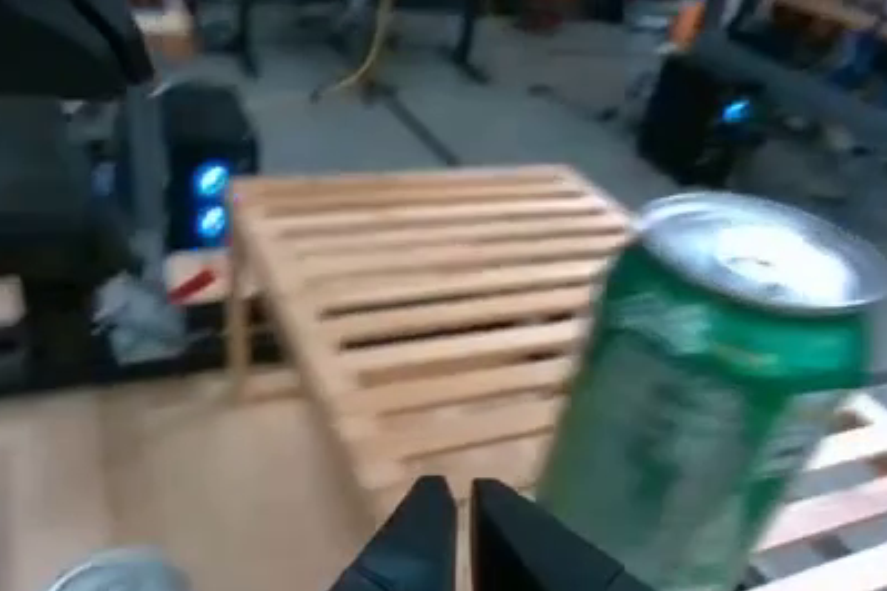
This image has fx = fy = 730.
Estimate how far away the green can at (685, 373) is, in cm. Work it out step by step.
True span ≈ 5.8 cm
Edge pixels: (595, 322), (813, 446)
Apparent span = sqrt((813 - 595)^2 + (446 - 322)^2) = 251 px
Depth = focal length * true span / apparent span = 730 * 5.8 / 251 = 16.9 cm
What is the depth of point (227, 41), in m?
4.262
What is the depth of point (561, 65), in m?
4.917
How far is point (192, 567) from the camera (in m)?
0.424
